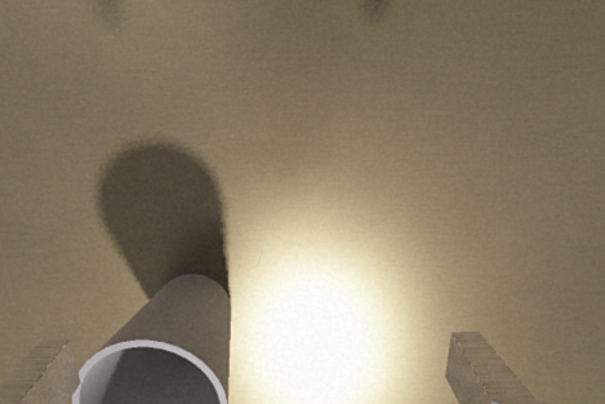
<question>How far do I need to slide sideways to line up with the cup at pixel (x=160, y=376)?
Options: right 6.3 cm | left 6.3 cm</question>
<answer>left 6.3 cm</answer>
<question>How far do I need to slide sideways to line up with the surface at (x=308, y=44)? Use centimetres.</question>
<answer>Right 1.8 cm.</answer>
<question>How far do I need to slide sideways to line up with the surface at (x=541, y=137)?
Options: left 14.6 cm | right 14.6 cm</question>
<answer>right 14.6 cm</answer>
